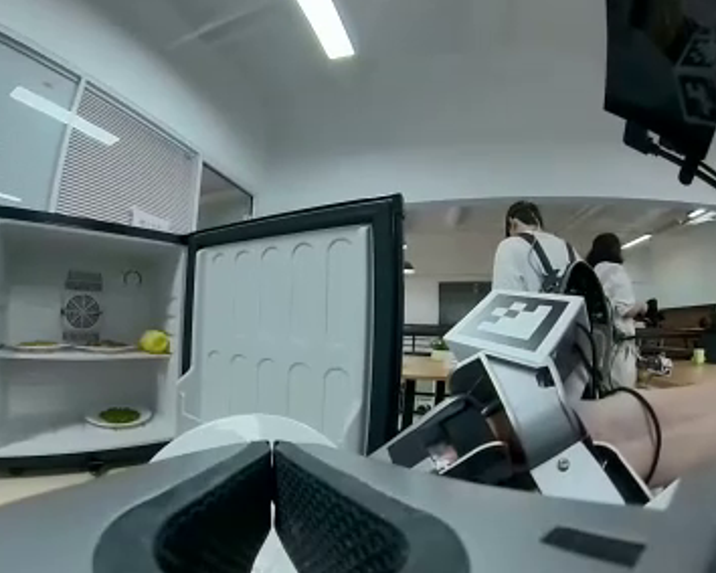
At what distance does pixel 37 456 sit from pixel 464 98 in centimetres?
353.3

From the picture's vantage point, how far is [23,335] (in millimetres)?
402

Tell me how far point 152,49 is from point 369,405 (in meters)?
2.752

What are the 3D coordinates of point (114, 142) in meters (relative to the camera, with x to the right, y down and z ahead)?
(-1.464, -0.940, 1.400)

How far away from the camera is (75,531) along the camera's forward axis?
3.5 centimetres

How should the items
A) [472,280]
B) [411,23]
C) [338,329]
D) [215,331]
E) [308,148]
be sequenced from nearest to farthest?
[338,329] → [215,331] → [411,23] → [308,148] → [472,280]

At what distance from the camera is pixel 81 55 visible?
107.5 centimetres

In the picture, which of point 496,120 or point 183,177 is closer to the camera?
point 183,177

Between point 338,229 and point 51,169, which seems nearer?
point 338,229

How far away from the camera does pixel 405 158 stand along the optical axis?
9.271ft

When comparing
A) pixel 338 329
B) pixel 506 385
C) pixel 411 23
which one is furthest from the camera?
pixel 411 23

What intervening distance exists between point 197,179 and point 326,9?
1575 mm

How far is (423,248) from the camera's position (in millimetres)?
3988

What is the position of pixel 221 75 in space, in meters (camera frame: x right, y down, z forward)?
(-1.197, -2.077, 2.404)

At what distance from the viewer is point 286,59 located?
8.531 ft

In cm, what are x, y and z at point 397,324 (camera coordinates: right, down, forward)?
(5.0, 4.8, 39.5)

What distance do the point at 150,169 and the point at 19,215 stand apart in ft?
5.940

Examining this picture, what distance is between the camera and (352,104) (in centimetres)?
295.6

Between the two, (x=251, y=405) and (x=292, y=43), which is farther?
(x=292, y=43)

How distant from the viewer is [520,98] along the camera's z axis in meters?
2.570

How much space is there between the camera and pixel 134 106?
4.879ft

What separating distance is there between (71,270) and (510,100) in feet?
11.167

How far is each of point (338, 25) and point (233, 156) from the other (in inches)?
62.29
